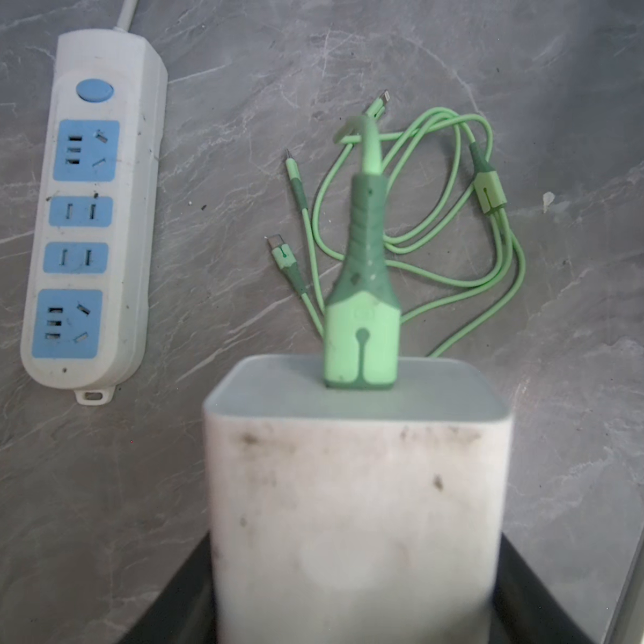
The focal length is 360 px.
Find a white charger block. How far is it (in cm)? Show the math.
Pixel: (357, 484)
Endpoints: (209, 499), (504, 499)
Apparent size = 504 - 209 = 295 px
Actual size: about 5.0 cm
Depth = focal length * actual size / apparent size = 360 * 5.0 / 295 = 6.1 cm
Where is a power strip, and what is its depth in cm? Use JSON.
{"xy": [85, 323], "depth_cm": 18.8}
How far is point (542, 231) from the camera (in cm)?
22.8
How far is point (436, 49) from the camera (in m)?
0.241
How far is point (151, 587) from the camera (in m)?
0.065
